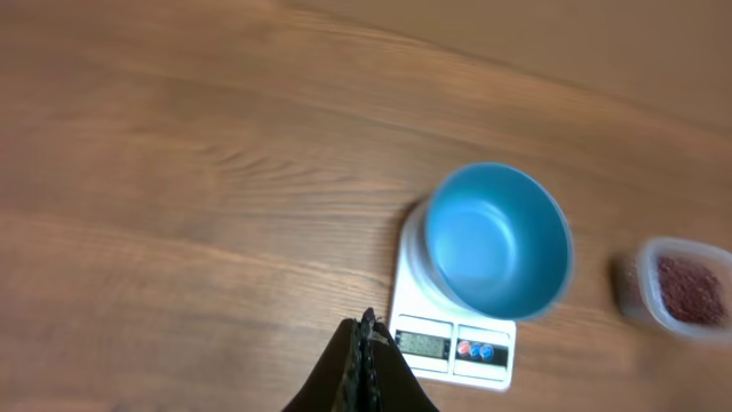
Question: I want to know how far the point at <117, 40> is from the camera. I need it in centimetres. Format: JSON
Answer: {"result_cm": 46.3}

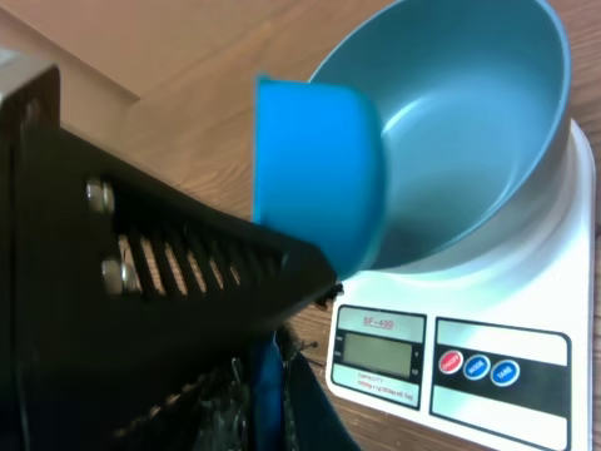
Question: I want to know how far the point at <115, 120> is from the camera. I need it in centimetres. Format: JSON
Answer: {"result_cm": 90.6}

